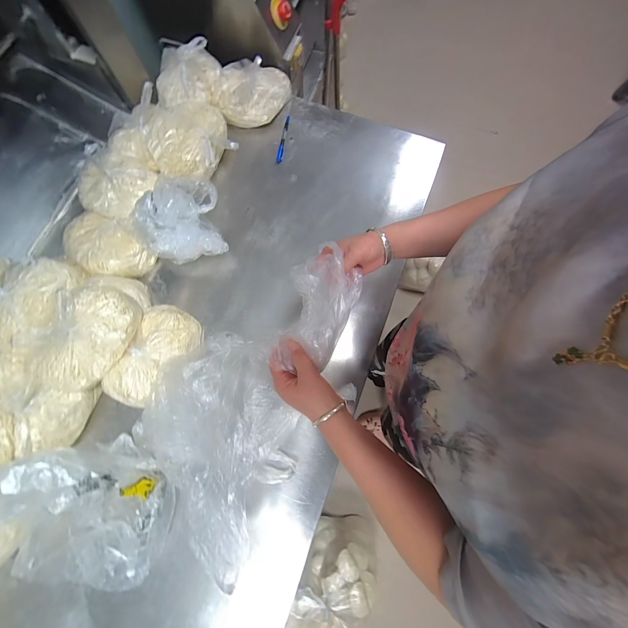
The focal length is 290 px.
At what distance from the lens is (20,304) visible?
1.725ft

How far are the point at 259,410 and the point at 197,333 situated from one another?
0.725 ft

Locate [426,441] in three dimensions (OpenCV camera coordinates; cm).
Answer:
(9.2, 10.4, 23.5)

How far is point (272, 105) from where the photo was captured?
72.5 cm

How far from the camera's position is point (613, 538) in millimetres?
136

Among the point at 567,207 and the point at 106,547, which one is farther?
the point at 106,547

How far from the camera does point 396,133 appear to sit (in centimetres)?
75.6

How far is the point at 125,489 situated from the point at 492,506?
0.564m

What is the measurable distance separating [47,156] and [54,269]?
1.172ft

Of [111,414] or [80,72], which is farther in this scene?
[80,72]

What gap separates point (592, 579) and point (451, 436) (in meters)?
0.097

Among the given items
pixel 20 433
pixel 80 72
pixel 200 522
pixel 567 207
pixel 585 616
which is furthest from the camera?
pixel 80 72

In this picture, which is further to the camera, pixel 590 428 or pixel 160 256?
pixel 160 256

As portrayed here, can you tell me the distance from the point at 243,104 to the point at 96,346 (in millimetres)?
644

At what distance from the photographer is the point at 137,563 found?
0.489 metres

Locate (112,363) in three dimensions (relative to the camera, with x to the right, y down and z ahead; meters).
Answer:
(-0.367, 0.090, 0.522)

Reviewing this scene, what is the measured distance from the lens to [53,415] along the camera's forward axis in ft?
1.710

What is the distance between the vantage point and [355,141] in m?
0.737

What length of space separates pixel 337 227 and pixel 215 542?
2.135 feet

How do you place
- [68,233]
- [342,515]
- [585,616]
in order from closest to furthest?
[585,616]
[68,233]
[342,515]

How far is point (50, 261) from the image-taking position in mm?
556

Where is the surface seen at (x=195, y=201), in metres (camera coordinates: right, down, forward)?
(-0.274, -0.260, 0.665)

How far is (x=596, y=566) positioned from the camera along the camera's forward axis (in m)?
0.134
